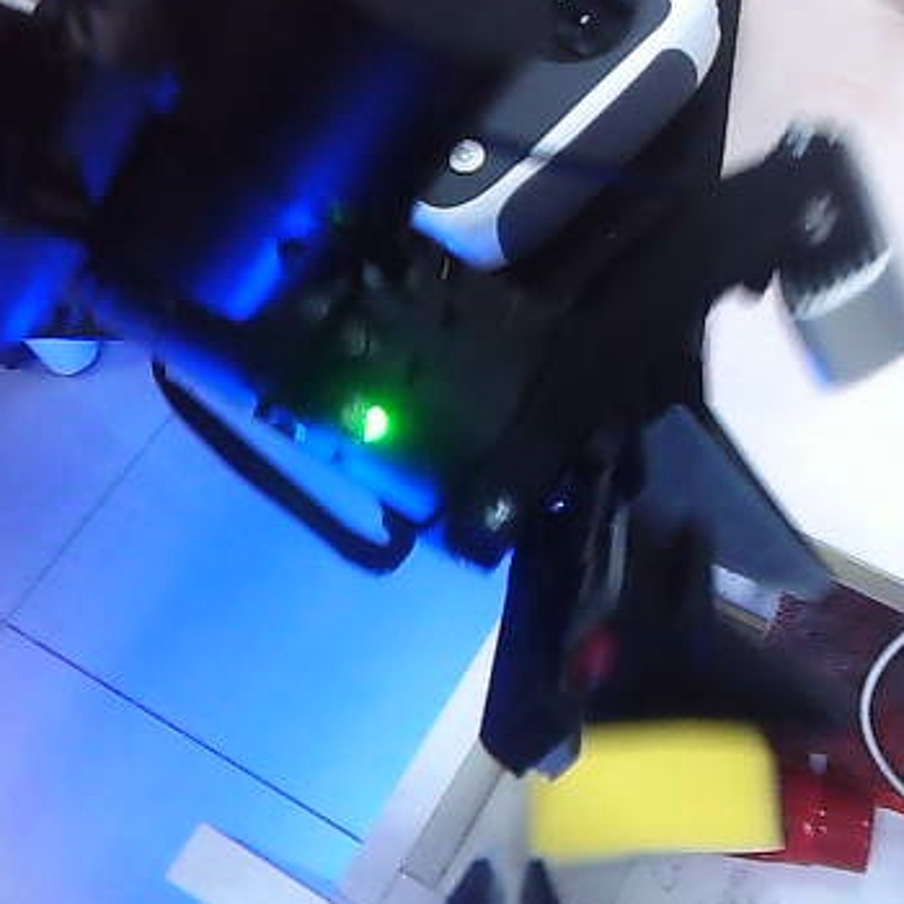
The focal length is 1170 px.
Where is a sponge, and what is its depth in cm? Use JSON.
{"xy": [654, 786], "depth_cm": 47.2}
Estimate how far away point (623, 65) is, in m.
0.426
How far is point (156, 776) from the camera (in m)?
1.125
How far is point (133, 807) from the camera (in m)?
1.113
